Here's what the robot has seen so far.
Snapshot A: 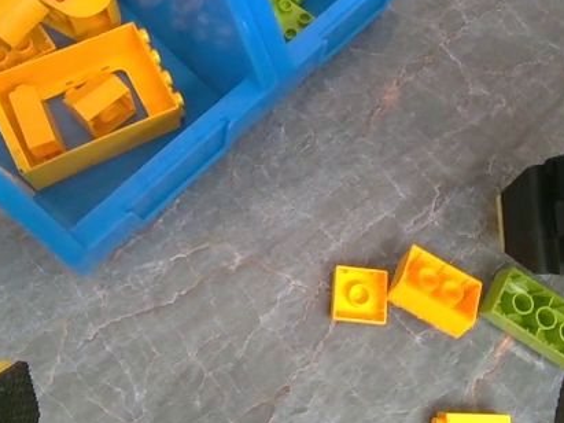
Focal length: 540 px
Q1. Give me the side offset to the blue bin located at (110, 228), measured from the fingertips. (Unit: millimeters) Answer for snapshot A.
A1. left 95 millimetres

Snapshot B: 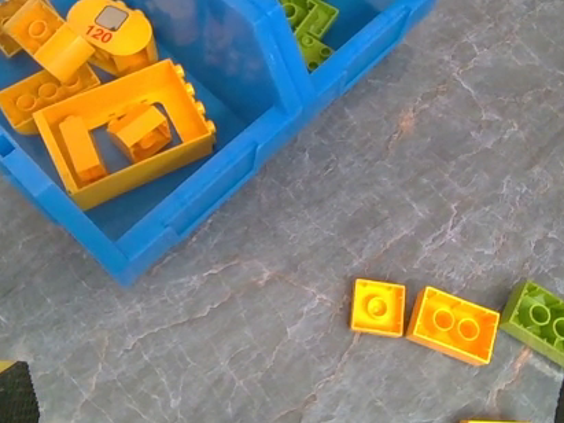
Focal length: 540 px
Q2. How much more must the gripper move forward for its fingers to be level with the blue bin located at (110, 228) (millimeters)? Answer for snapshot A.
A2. 169 millimetres

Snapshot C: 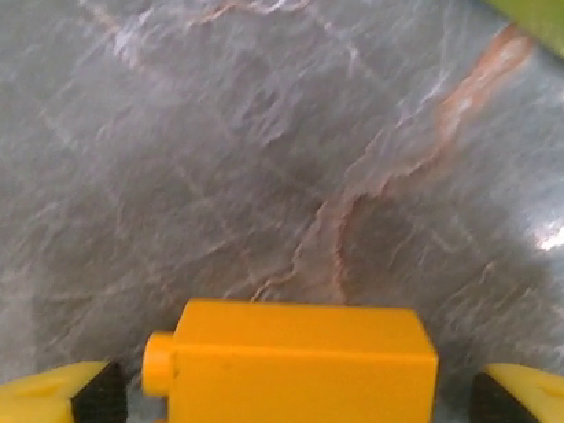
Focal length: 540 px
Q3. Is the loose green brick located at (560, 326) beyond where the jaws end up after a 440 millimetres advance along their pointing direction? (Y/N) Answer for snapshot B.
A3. N

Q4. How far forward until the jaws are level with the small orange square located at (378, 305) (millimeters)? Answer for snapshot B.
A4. 207 millimetres

